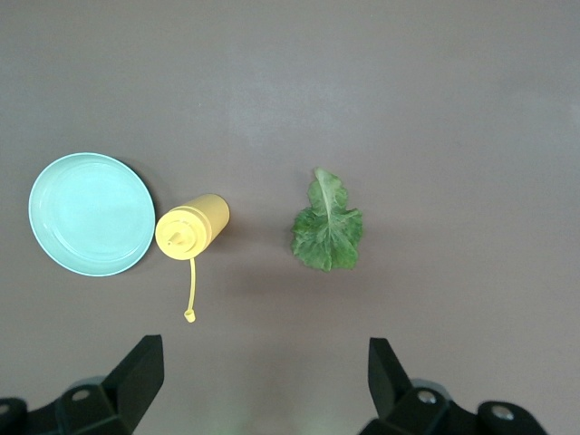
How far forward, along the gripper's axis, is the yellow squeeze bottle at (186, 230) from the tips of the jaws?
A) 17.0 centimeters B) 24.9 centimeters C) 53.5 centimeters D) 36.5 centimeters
B)
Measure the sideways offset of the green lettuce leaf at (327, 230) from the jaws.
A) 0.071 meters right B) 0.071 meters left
A)
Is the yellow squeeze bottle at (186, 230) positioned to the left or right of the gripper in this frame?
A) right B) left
B)
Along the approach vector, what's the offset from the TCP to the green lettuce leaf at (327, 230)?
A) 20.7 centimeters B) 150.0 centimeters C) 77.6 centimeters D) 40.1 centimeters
D)
